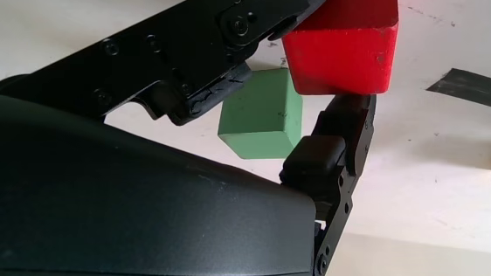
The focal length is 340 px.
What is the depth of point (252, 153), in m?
0.25
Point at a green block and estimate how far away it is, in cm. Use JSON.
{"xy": [260, 115], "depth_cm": 22.0}
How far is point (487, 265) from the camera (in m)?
0.88
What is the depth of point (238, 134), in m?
0.22
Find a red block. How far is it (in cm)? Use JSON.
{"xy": [341, 50], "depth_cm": 14.0}
